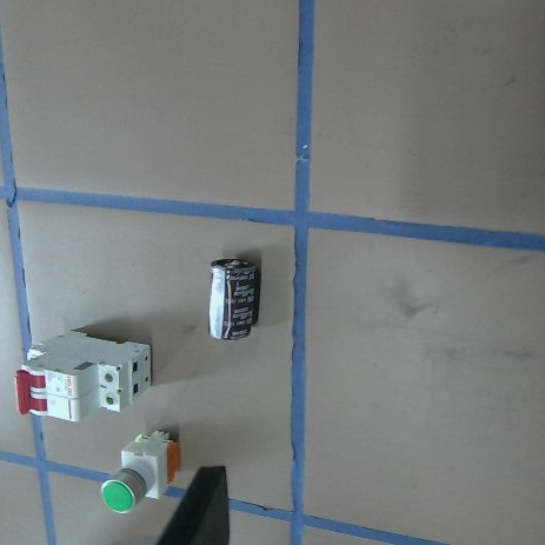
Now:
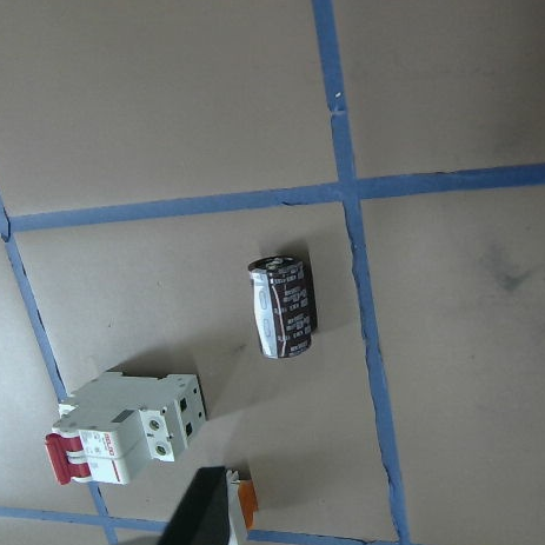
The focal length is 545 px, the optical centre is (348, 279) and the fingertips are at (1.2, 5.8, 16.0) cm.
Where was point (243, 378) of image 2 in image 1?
[188, 353]
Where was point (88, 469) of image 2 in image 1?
[46, 404]
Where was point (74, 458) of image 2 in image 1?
[36, 393]
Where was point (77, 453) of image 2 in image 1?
[39, 390]
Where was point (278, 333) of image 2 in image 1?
[225, 319]
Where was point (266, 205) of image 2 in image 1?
[235, 218]
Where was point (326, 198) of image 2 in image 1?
[282, 221]
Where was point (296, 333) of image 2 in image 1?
[239, 322]
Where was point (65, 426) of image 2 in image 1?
[34, 366]
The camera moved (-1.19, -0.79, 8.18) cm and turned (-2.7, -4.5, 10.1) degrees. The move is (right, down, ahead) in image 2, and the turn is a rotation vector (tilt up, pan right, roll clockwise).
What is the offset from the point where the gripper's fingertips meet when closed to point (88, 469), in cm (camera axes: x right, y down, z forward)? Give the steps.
Match in image 1: (46, 404)
Lens distortion: small
With the camera's turn undone = (46, 404) rotated by (2.7, 4.5, -10.1) degrees = (125, 418)
Parallax in y = 418 - 469 = -51 px
Pixels from centre = 418 - 279 = 139 px
Depth = (focal length · move down - pixels from centre · move ahead) / parallax = (545 · (-0.79) - 139 · 8.18) / (-51) = (-430.55 - 1137.02) / (-51) = -1567.57 / (-51) = 30.7 cm
Right of the camera = (x - centre x) · depth / focal length = (88 - 348) · 30.7 / 545 = -14.6 cm
Down from the camera = (y - centre y) · depth / focal length = (469 - 279) · 30.7 / 545 = 10.7 cm
From the fingertips = (right, down, depth) - fingertips = (-14.6, 10.7, 30.7) - (1.2, 5.8, 16.0) = (-15.8, 4.9, 14.7) cm
If I closed now, would that point be between the fingertips? no
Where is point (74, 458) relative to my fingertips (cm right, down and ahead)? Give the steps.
Match in image 1: (36, 393)
Lens distortion: small
With the camera's turn undone = (36, 393) rotated by (2.7, 4.5, -10.1) degrees = (114, 409)
Parallax in y = 409 - 458 = -49 px
Pixels from centre = 409 - 279 = 130 px
Depth = (focal length · move down - pixels from centre · move ahead) / parallax = (545 · (-0.79) - 130 · 8.18) / (-49) = (-430.55 - 1063.4) / (-49) = -1493.95 / (-49) = 30.5 cm
Right of the camera = (x - centre x) · depth / focal length = (74 - 348) · 30.5 / 545 = -15.3 cm
Down from the camera = (y - centre y) · depth / focal length = (458 - 279) · 30.5 / 545 = 10.0 cm
From the fingertips = (right, down, depth) - fingertips = (-15.3, 10.0, 30.5) - (1.2, 5.8, 16.0) = (-16.5, 4.2, 14.5) cm
If I closed now, would that point be between the fingertips? no
